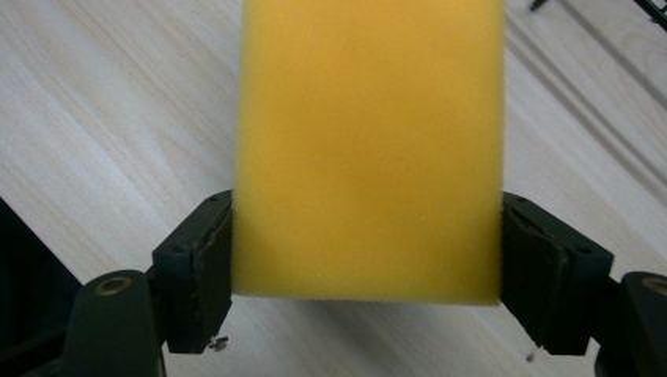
The camera depth at the yellow sponge at x=368, y=150 is 8cm.
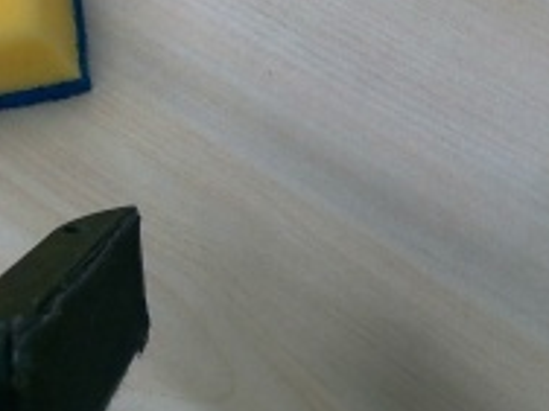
The camera depth at the point at x=509, y=16 is 17cm.
